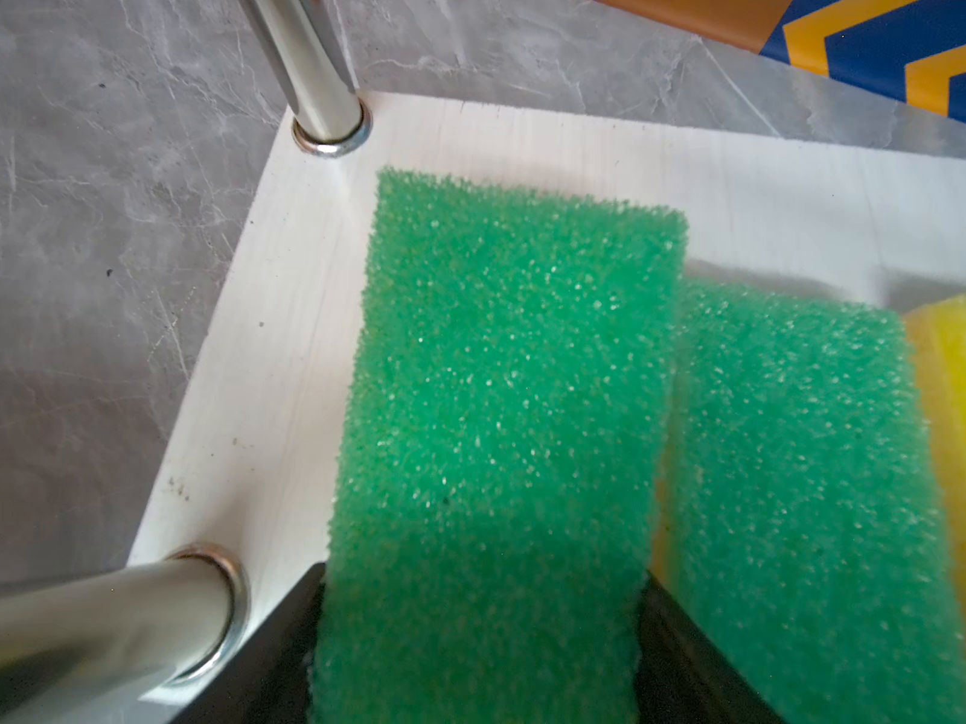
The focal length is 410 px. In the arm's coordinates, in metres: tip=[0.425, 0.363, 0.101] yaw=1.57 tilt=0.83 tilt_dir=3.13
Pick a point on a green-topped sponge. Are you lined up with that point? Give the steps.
Green-topped sponge: at (796, 469)
Where the gripper would land if lowered straight down: (477, 553)
Offset right in the picture ≈ 0.082 m
Offset up in the picture ≈ 0.023 m
Picture right, in the arm's axes = (cos(yaw), sin(yaw)) = (cos(1.57), sin(1.57)) = (0.001, 1.000)
Picture up, in the arm's axes = (-sin(yaw), cos(yaw)) = (-1.000, 0.001)
Move = offset right * picture right + offset up * picture up = 0.082 * (0.001, 1.000) + 0.023 * (-1.000, 0.001) = (-0.023, 0.082) m
Goal = tip + move = (0.425, 0.363) + (-0.023, 0.082) = (0.402, 0.445) m
Distance to move = sqrt((-0.023)^2 + 0.082^2) = 0.085 m
Lined up (within 0.02 m)? 0.085 >= 0.02, so no
